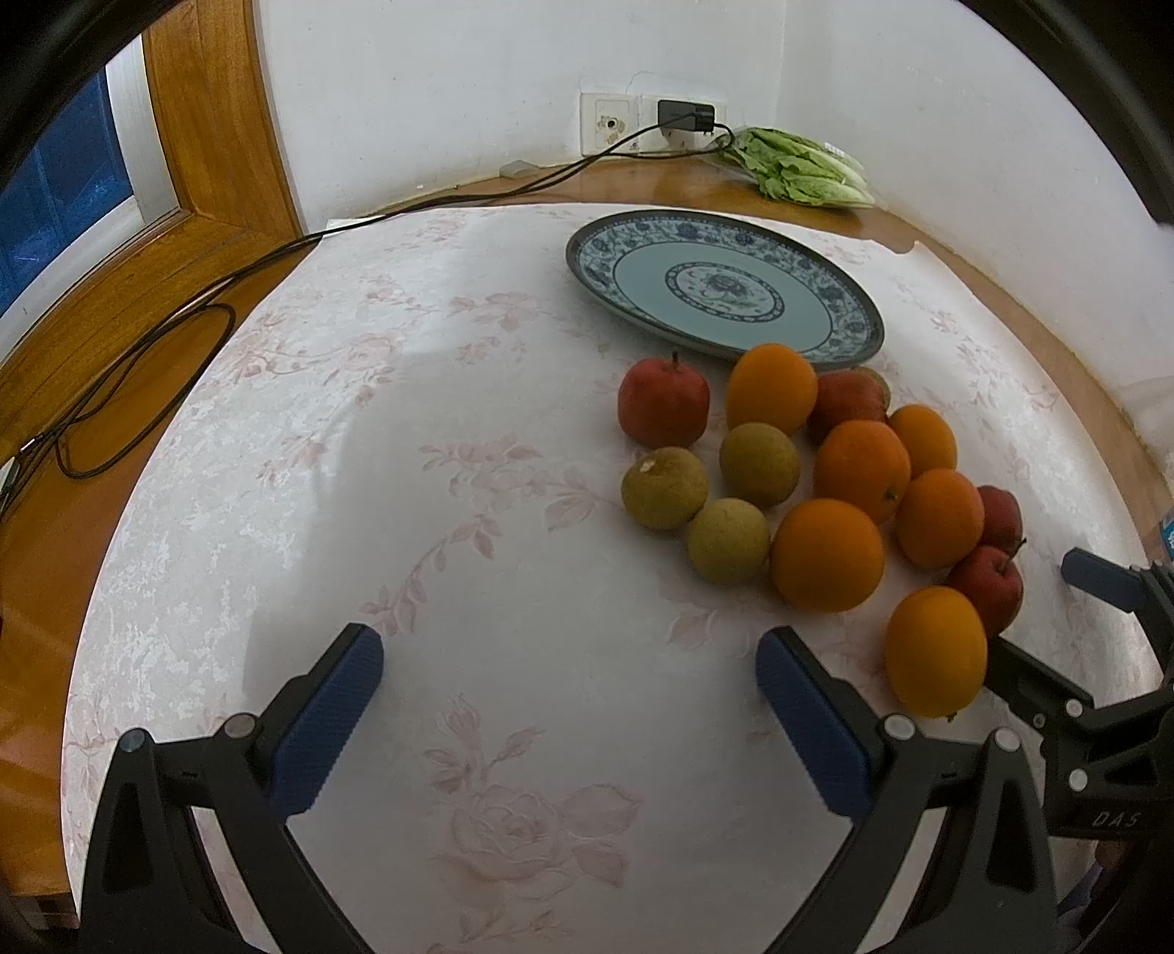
Verify: width of the small yellow-green fruit @ <666, 485> > 0.5 inches? (Y/N)

Y

Taking depth into account, what's the distance between the small yellow-green fruit @ <666, 485> and the patterned plate @ <719, 286>? Use a full sentence.

In the real scene, the small yellow-green fruit @ <666, 485> and the patterned plate @ <719, 286> are separated by 6.3 inches, point to point.

distance from camera to the small yellow-green fruit @ <666, 485>? Use a full sentence.

The range from the camera to the small yellow-green fruit @ <666, 485> is 4.7 inches.

Please report the distance between the lens and the patterned plate. Use a full sentence.

From where the picture was taken, the patterned plate is about 8.6 inches away.

